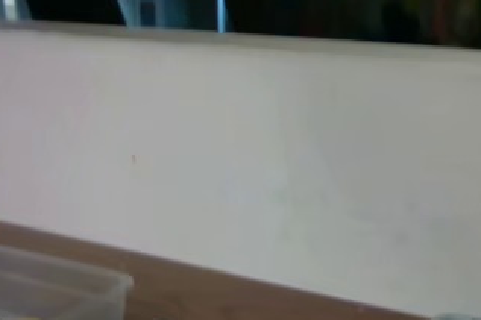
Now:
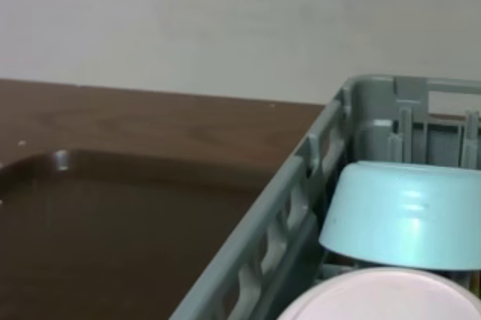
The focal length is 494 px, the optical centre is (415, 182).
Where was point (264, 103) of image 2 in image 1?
[354, 305]
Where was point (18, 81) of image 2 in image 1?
[159, 258]
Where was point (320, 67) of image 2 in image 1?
[407, 280]
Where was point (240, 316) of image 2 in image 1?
out of view
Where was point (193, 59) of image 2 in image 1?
[301, 260]
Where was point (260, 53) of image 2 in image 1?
[357, 263]
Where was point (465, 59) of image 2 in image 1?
out of view
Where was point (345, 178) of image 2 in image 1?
out of view
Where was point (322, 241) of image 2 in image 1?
out of view
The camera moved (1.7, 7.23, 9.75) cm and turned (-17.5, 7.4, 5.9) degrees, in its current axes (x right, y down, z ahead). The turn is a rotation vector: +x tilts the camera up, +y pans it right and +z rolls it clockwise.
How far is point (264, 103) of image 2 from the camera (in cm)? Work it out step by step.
Same point in image 1: (354, 305)
Lens distortion: small
Without the rotation = (354, 305) rotated by (17.5, -7.4, -5.9) degrees = (296, 162)
Shift in y = 162 - 103 = 59 px
Pixels from centre = 162 - 182 = -20 px
Depth = (focal length × move down - pixels from centre × move ahead) / shift = (494 × 7.23 - (-20) × 9.75) / 59 = (3571.62 - (-195)) / 59 = 3766.62 / 59 = 63.8 cm
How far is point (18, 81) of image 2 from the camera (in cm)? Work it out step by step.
Same point in image 1: (159, 258)
Lens distortion: too large to triangulate
Depth by eye ≈ 67.6 cm
